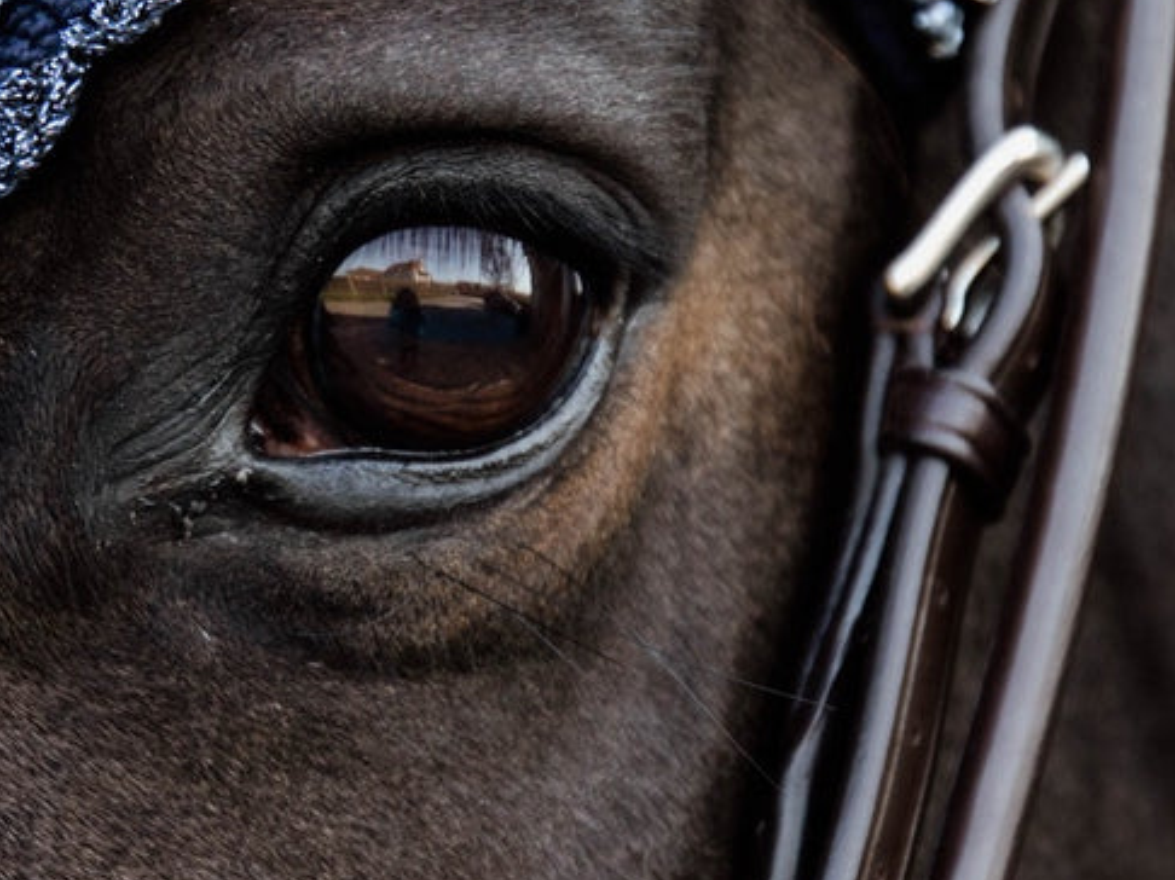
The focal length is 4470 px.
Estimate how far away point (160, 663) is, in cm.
45.6
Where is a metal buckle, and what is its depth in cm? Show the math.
Location: (965, 213)
Edges: (895, 305), (1057, 139)
Apparent size = sqrt((1057 - 895)^2 + (305 - 139)^2) = 232 px
Physical size: about 2.5 cm
Distance = focal length * physical size / apparent size = 4470 * 2.5 / 232 = 48.2 cm
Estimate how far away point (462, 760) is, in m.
0.464
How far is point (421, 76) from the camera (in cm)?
45.6
